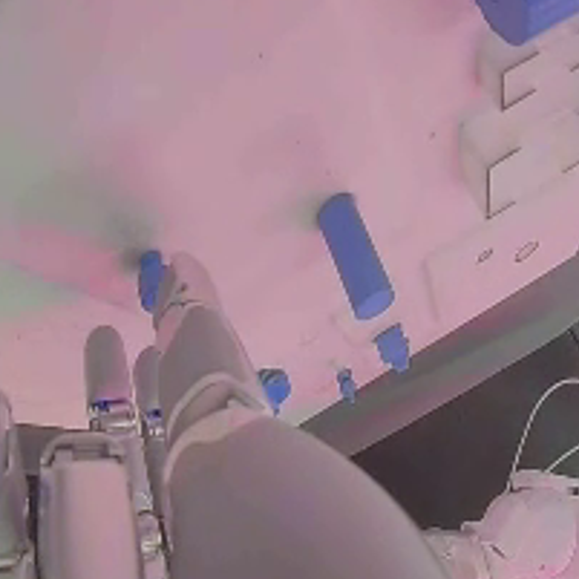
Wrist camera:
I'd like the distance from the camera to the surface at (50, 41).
0.080 m
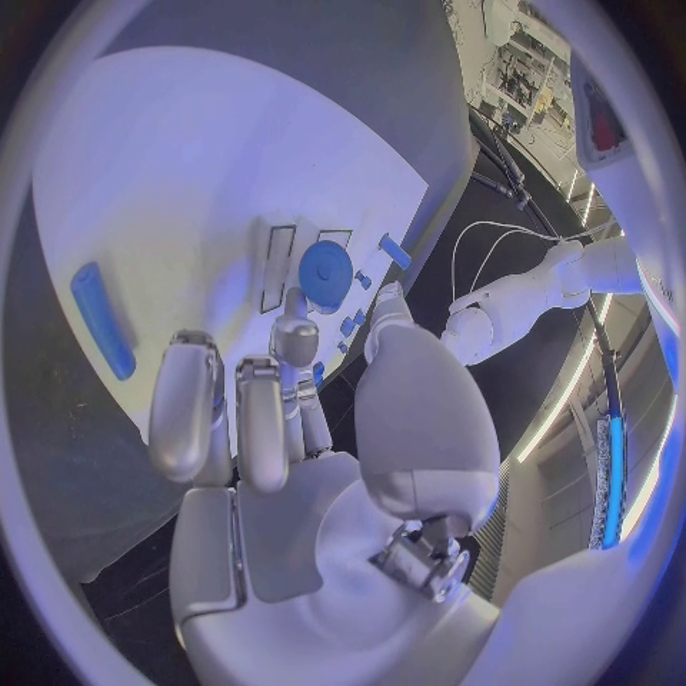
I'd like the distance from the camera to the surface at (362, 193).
0.152 m
